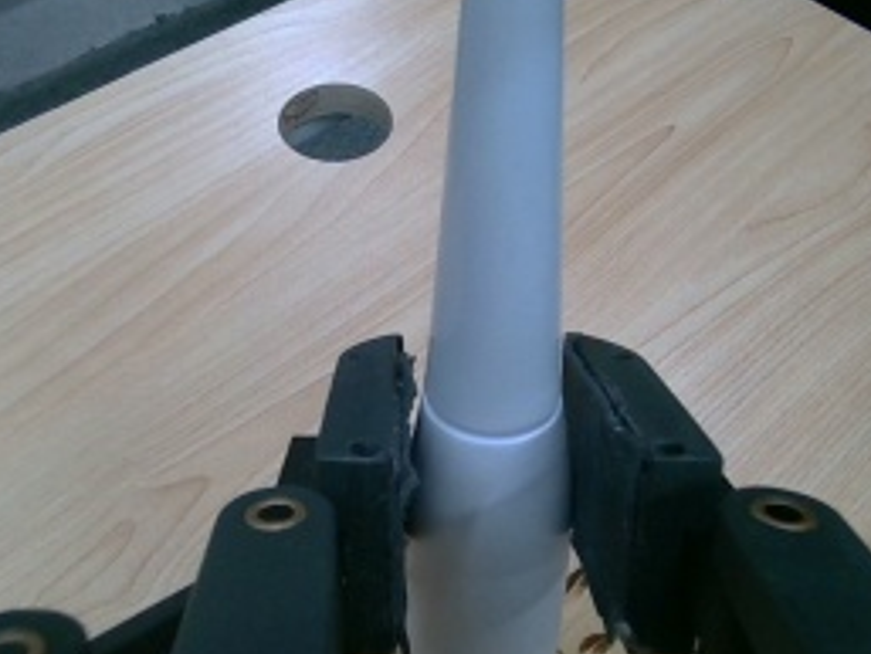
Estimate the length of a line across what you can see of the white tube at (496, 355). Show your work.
Actual size: about 1.6 cm
Opposite edges: (428, 355), (557, 355)
Size in pixels = 557 - 428 = 129 px
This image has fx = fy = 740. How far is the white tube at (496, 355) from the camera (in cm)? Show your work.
Distance from the camera = focal length * actual size / size in pixels = 740 * 1.6 / 129 = 9.2 cm
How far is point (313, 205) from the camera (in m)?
0.29
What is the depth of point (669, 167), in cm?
31.1
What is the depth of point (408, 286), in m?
0.28
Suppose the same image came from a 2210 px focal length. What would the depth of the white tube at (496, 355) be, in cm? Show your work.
Distance from the camera = focal length * actual size / size in pixels = 2210 * 1.6 / 129 = 27.4 cm
